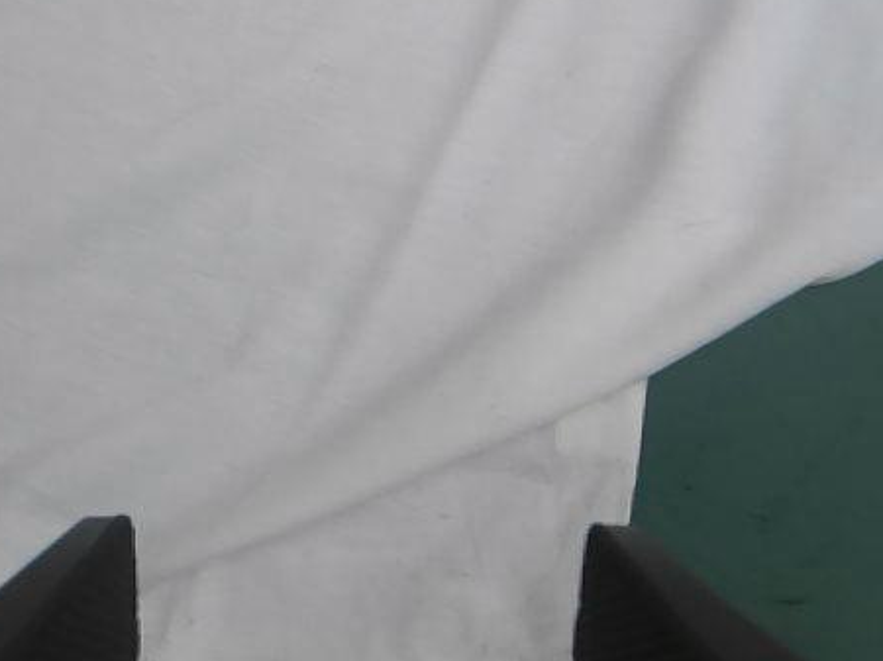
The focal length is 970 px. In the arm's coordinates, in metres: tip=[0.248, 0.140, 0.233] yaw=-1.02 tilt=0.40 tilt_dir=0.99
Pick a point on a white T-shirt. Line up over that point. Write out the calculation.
White T-shirt: at (291, 238)
Spot straight below the gripper: (443, 455)
Gap right in the picture ≈ -0.044 m
Gap up in the picture ≈ 0.059 m
Picture right, in the arm's axes = (cos(yaw), sin(yaw)) = (cos(-1.02), sin(-1.02)) = (0.523, -0.852)
Picture up, in the arm's axes = (-sin(yaw), cos(yaw)) = (0.852, 0.523)
Move = gap right × picture right + gap up × picture up = -0.044 × (0.523, -0.852) + 0.059 × (0.852, 0.523) = (0.027, 0.068) m
Goal = tip + move = (0.248, 0.140) + (0.027, 0.068) = (0.275, 0.208) m
Length of the move = √(0.027² + 0.068²) = 0.073 m
Lined up to begin with (within 0.02 m)? 0.073 ≥ 0.02, so no
